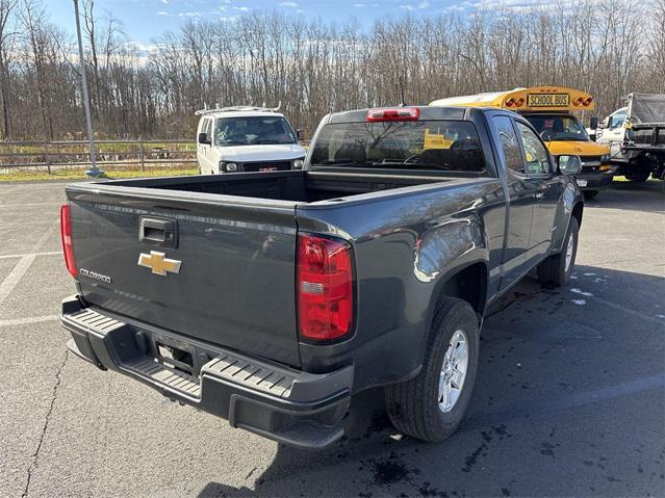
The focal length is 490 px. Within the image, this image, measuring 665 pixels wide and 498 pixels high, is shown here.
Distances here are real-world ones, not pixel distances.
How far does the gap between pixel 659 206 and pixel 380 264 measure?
39.1 feet

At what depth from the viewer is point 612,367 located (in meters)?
3.75

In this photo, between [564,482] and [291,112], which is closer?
[564,482]

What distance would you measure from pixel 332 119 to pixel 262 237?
8.61 feet

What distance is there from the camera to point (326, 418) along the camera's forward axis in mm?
2063

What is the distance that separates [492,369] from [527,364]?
30cm

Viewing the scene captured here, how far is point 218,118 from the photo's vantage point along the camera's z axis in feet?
38.4

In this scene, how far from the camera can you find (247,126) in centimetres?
1172

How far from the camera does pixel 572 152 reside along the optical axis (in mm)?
11065

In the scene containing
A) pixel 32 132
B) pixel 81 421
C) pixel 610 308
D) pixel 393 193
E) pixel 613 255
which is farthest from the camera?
pixel 32 132

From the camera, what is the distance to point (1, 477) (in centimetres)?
256

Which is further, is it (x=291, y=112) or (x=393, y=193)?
(x=291, y=112)

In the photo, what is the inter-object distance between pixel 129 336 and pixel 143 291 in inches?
10.5

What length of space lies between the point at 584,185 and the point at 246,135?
795 cm

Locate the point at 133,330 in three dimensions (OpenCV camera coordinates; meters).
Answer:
(-1.07, 0.44, 2.62)

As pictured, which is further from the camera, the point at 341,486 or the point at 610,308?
the point at 610,308

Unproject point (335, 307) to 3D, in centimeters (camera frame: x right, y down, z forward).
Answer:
(1, 24, 197)

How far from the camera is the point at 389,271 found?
7.16ft

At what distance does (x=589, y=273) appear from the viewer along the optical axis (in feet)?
20.1

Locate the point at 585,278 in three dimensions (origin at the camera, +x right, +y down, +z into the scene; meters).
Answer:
(3.11, 0.36, 5.97)

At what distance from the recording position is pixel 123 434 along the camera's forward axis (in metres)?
2.93

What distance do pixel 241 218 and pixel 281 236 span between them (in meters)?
0.21

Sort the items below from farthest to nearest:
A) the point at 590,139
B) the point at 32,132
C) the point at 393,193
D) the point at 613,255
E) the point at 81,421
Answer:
1. the point at 32,132
2. the point at 590,139
3. the point at 613,255
4. the point at 81,421
5. the point at 393,193
